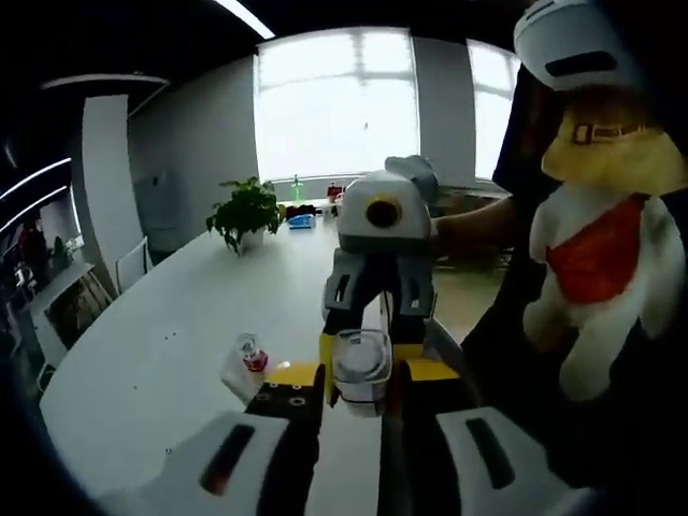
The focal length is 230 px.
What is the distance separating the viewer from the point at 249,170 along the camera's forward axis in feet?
7.654

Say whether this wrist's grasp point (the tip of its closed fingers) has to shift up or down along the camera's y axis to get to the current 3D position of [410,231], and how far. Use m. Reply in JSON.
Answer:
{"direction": "up", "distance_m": 0.072}

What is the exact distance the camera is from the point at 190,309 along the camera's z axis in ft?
2.062

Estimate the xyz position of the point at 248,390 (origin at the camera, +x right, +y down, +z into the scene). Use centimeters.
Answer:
(-14.4, 19.3, 26.6)

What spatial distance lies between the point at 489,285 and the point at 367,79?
2511mm

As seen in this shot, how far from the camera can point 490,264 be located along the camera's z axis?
7.564 ft

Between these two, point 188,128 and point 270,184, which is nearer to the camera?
point 270,184

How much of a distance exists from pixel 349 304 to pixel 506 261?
9.640 feet

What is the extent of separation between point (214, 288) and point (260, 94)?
2.420 m

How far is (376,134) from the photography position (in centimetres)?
214.5

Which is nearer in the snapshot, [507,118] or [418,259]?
[418,259]

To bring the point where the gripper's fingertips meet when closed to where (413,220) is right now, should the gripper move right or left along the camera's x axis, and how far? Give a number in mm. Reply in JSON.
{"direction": "right", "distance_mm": 55}

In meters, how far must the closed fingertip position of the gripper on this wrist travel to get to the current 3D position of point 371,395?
0.034

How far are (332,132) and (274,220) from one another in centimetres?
165.9

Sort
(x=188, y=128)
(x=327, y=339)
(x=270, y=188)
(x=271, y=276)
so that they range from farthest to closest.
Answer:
(x=188, y=128)
(x=270, y=188)
(x=271, y=276)
(x=327, y=339)

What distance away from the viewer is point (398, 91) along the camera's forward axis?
1906mm

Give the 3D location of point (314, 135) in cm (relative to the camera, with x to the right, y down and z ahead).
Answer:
(-36.7, -132.6, 219.6)

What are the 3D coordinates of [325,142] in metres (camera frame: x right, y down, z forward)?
(-0.248, -1.247, 2.219)

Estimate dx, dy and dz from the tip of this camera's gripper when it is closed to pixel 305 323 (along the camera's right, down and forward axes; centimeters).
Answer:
(-11.0, 12.3, 45.7)

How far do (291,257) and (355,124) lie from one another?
185.8 cm

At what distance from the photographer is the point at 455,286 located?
2004mm

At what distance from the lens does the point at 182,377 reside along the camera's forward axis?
15.04 inches

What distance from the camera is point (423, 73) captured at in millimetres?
1715

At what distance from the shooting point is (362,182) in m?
0.171

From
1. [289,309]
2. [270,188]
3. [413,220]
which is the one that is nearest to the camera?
[413,220]

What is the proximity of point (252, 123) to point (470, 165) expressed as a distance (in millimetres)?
2502

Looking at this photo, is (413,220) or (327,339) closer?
(327,339)
